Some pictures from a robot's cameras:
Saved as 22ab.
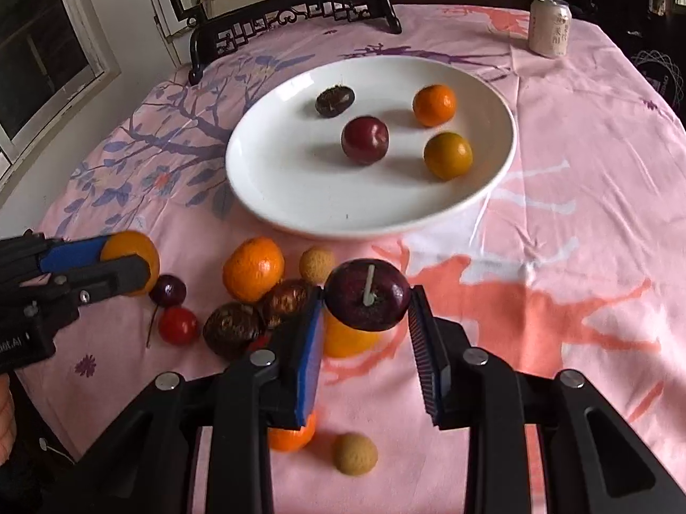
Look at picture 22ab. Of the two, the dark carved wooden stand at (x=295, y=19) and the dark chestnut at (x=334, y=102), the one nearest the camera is the dark chestnut.
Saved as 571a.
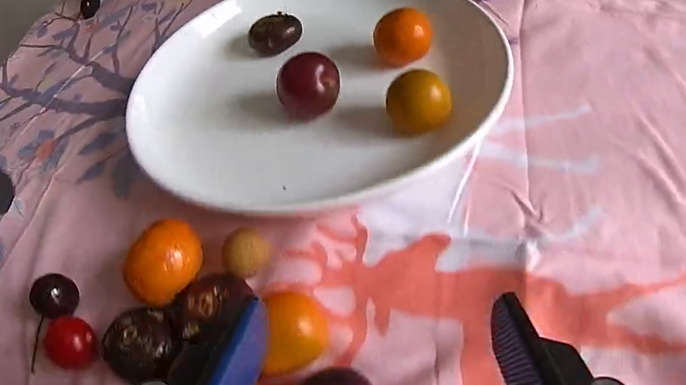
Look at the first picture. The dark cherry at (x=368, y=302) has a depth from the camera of 10.7 centimeters.
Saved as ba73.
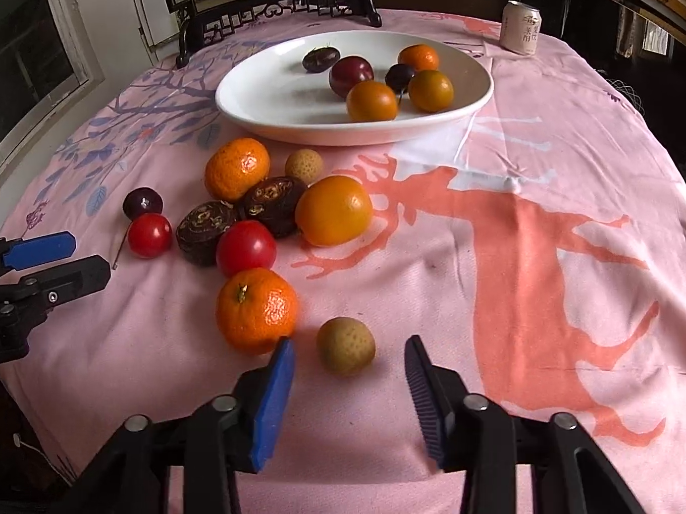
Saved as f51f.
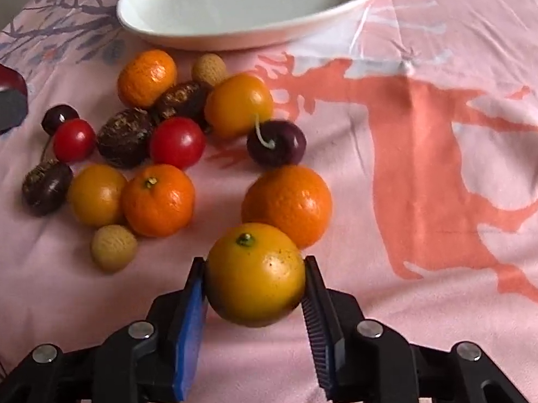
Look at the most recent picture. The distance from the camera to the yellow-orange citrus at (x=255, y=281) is 9.6 centimeters.
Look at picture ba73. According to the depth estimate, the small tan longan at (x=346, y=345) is 11.8 centimeters from the camera.
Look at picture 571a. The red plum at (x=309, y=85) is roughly 3.9 centimeters across.
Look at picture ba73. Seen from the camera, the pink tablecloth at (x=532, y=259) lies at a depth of 15.3 centimeters.
